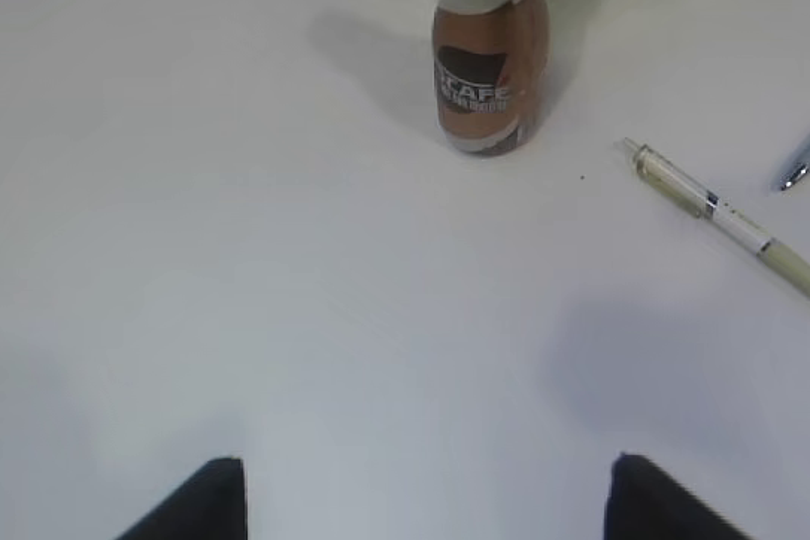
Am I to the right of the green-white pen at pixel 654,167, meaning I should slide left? No
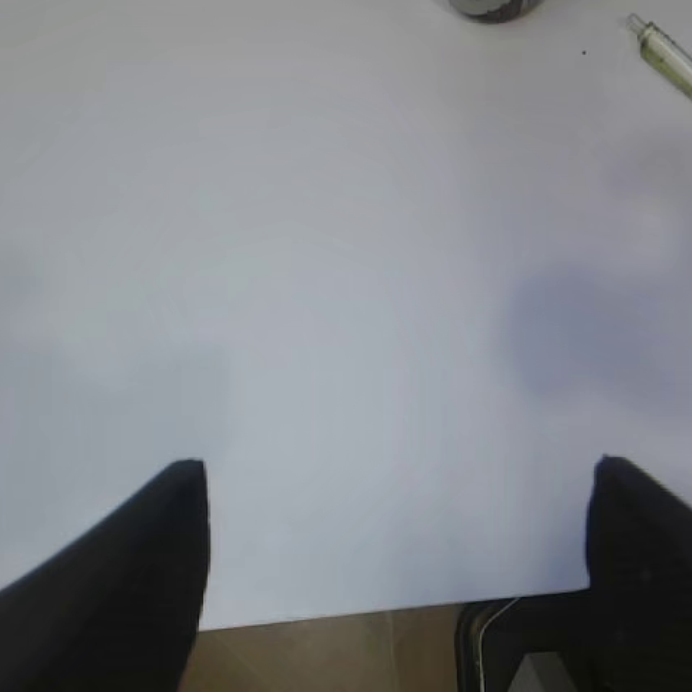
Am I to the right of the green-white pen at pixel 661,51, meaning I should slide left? No
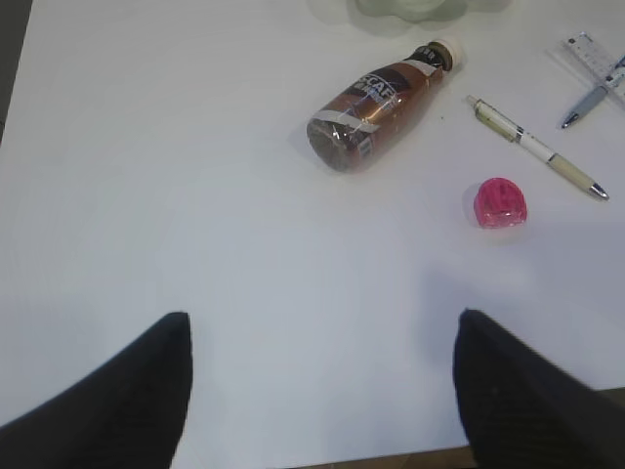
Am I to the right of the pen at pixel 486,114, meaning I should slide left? No
